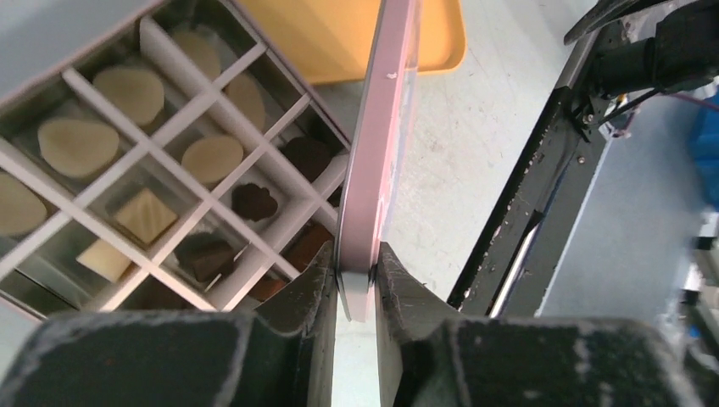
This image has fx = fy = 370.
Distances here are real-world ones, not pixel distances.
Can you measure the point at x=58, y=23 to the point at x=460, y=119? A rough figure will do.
32 cm.
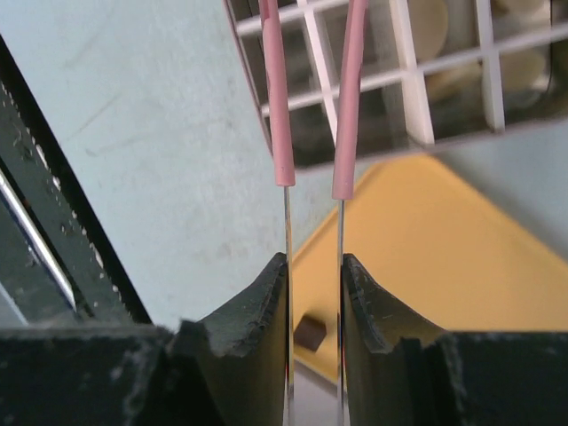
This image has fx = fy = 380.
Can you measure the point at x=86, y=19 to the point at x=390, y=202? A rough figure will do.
26 cm.
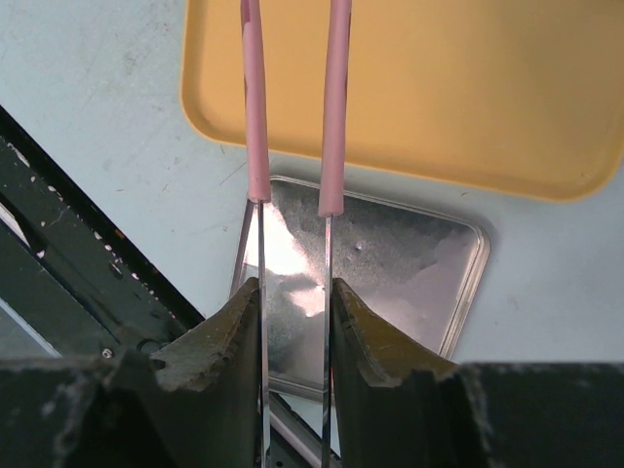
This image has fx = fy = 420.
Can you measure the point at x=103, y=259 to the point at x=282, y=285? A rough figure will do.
16 cm.
